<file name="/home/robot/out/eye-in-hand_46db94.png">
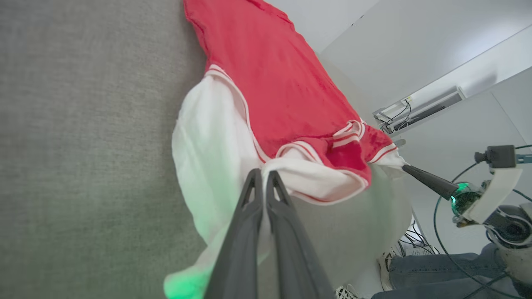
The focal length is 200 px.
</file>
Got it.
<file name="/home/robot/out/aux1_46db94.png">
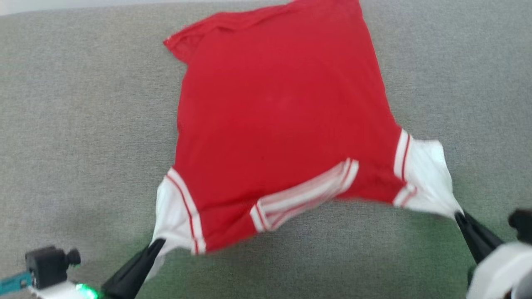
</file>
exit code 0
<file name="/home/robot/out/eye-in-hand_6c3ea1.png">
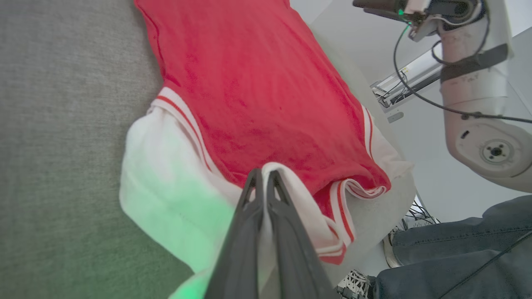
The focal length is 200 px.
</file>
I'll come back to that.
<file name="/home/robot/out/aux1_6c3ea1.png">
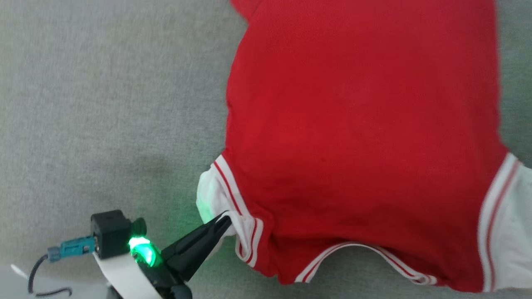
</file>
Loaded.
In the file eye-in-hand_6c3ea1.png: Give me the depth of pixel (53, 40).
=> Roughly 11.1 cm.
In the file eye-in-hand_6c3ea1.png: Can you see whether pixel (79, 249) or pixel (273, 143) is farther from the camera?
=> Pixel (273, 143).
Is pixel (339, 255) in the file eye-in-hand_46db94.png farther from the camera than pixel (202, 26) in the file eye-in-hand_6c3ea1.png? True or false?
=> True.
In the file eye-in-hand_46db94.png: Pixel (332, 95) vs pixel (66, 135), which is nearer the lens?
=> Pixel (66, 135).
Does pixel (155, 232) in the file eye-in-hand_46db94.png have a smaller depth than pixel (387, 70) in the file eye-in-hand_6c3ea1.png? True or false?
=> True.
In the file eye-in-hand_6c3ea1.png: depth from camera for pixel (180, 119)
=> Roughly 12.1 cm.
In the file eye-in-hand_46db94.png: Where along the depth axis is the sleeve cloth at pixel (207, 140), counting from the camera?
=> Roughly 13.1 cm.
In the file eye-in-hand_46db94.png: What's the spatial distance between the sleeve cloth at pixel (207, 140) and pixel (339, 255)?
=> Roughly 22.4 cm.
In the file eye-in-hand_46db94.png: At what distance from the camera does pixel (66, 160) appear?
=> Roughly 11.2 cm.
